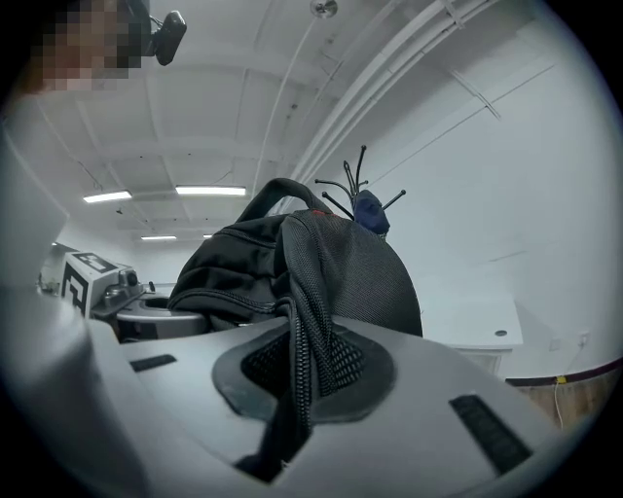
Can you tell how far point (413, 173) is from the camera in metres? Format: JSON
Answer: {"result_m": 1.125}
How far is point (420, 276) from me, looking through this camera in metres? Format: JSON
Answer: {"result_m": 1.151}
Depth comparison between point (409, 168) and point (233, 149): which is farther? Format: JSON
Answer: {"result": "point (233, 149)"}
